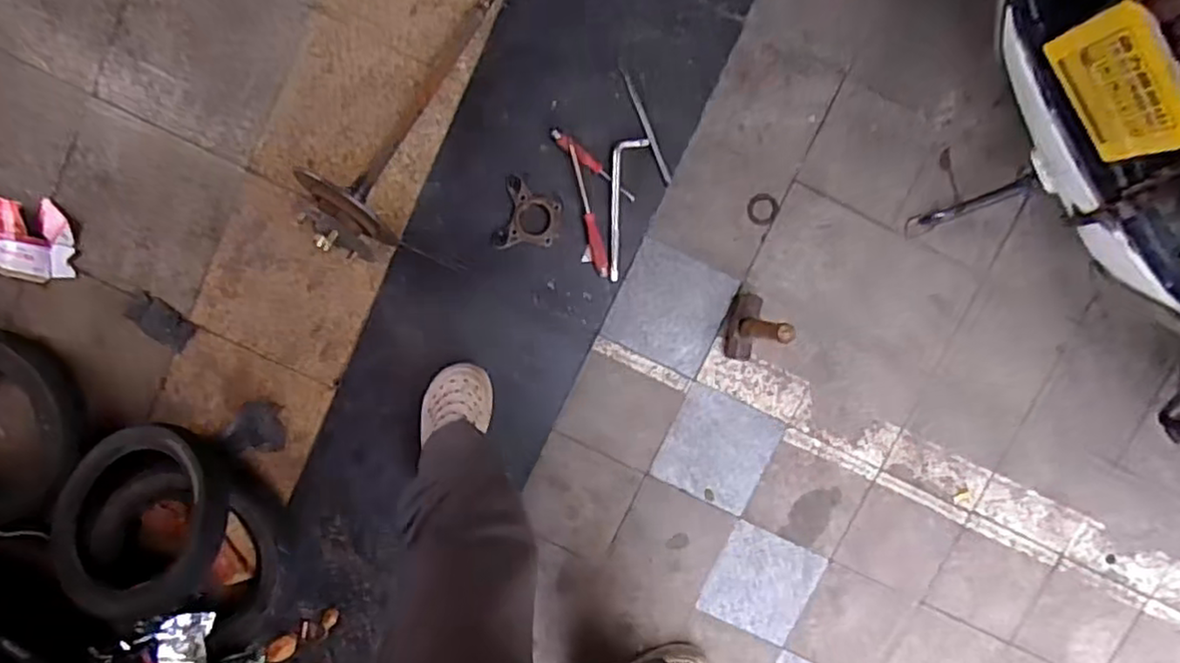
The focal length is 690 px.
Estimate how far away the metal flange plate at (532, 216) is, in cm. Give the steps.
Edge pixels: (513, 174), (512, 247)
Real size ≈ 13.3 cm
Size in the image = √((513 - 512)² + (247 - 174)²) = 73 px
Distance from the camera = focal length · real size / size in the image = 690 · 13.3 / 73 = 125.7 cm
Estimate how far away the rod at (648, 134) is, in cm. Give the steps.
Edge pixels: (622, 67), (670, 184)
Real size ≈ 22.6 cm
Size in the image = √((670 - 622)² + (184 - 67)²) = 126 px
Distance from the camera = focal length · real size / size in the image = 690 · 22.6 / 126 = 123.8 cm
